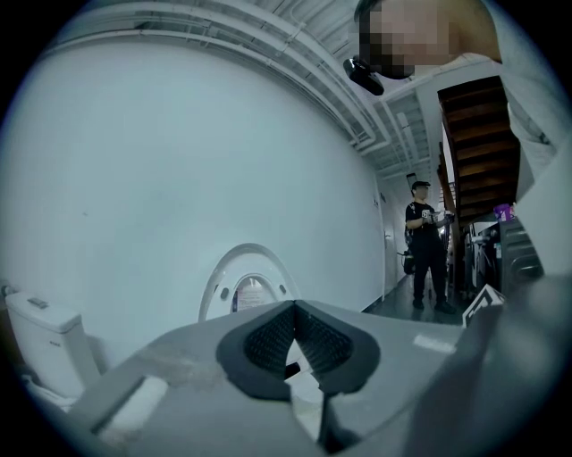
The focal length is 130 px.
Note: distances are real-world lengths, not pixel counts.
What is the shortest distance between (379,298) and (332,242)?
141.3 centimetres

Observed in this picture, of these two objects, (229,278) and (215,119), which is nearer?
(229,278)

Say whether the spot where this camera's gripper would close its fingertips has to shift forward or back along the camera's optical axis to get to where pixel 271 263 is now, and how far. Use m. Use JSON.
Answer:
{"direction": "forward", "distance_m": 0.465}

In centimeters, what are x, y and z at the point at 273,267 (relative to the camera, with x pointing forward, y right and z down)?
(56.8, -6.9, 15.4)

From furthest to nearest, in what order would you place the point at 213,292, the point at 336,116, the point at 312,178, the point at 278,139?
the point at 336,116
the point at 312,178
the point at 278,139
the point at 213,292

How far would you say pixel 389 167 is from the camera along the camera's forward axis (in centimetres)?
210.8

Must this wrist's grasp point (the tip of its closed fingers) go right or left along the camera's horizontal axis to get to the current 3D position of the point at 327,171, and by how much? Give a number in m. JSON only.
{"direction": "right", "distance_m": 0.324}

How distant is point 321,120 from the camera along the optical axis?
1.212 metres

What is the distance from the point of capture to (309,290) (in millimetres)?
773

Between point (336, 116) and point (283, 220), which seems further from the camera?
point (336, 116)

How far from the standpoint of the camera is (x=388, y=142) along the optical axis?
142.5 centimetres

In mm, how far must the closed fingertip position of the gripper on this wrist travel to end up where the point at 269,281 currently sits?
431

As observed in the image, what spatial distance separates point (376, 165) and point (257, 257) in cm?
281.0

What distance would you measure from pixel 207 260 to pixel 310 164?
3.022 feet

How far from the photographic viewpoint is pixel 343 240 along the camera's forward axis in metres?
1.078

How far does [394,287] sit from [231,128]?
331.1 cm

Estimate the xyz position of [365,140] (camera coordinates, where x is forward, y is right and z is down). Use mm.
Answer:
(1528, 1060, -1276)

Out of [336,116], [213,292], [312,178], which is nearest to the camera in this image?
[213,292]

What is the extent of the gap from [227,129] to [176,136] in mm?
262

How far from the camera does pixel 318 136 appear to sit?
1.112 metres

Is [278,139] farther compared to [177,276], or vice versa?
[278,139]

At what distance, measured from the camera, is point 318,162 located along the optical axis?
3.370 ft

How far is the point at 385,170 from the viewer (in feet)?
7.204

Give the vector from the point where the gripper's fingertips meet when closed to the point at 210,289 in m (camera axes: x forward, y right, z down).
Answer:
(0.264, -0.257, 0.131)

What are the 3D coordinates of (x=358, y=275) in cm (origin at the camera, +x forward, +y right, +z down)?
(119.7, 67.8, 42.7)

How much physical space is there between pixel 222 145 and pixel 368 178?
202.3 centimetres

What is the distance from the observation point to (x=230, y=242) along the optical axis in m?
0.535
